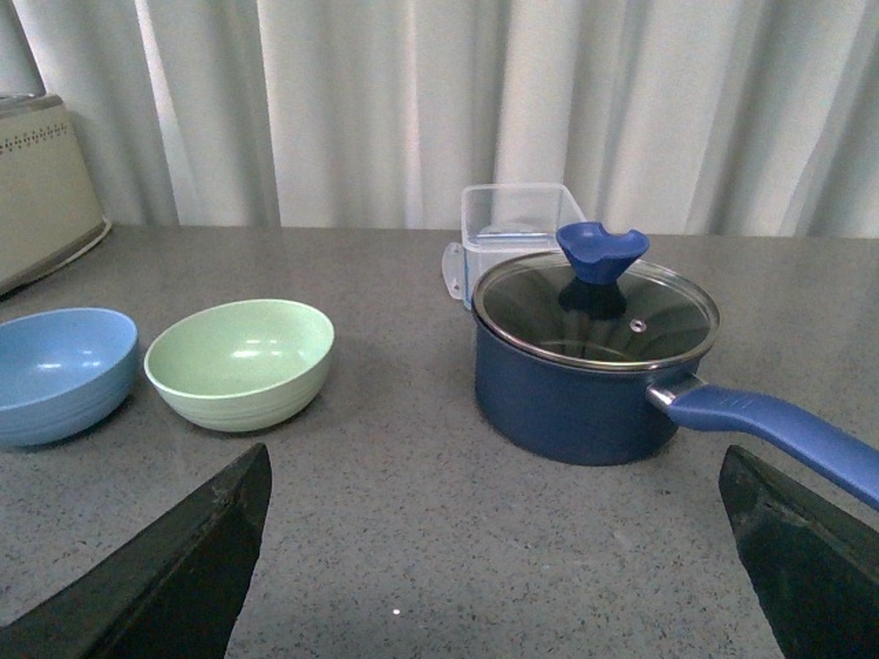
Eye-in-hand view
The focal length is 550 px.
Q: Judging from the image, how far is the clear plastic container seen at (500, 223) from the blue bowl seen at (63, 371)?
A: distance from the clear plastic container seen at (500, 223) to the blue bowl seen at (63, 371) is roughly 51.5 cm
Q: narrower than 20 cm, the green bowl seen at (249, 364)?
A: Yes
